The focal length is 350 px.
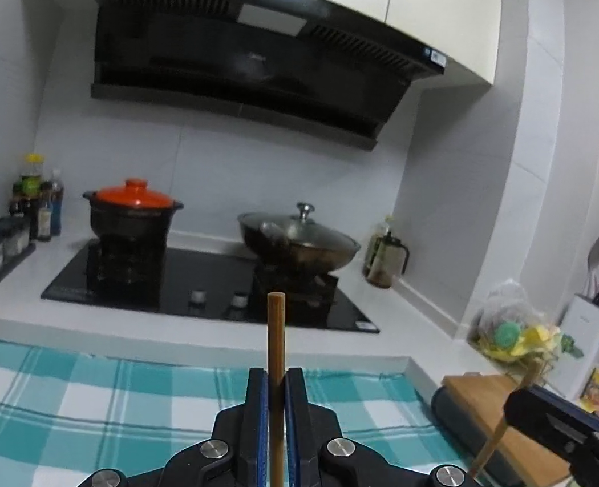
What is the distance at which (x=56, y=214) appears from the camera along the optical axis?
34.54 inches

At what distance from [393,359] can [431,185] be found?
0.626m

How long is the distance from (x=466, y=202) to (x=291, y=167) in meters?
0.557

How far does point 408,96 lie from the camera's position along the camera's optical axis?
3.907ft

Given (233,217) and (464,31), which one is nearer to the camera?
(464,31)

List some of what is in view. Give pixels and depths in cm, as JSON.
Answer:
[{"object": "wooden chopstick", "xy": [275, 334], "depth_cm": 13.9}]

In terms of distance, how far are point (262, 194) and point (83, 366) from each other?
783mm

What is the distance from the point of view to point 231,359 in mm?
597

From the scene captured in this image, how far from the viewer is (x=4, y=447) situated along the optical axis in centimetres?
27.0

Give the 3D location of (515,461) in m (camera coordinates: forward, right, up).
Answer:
(0.394, 0.350, -0.320)

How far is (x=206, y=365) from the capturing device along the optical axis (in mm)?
586

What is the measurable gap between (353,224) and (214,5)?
0.852m

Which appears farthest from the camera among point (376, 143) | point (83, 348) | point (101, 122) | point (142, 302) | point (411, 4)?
point (376, 143)

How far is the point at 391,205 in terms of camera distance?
1.276 meters

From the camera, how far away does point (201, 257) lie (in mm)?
1001

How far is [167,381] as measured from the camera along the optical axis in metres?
0.524

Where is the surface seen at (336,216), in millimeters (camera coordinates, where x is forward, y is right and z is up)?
(1229, 129, 97)

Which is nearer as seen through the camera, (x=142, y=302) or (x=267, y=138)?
(x=142, y=302)
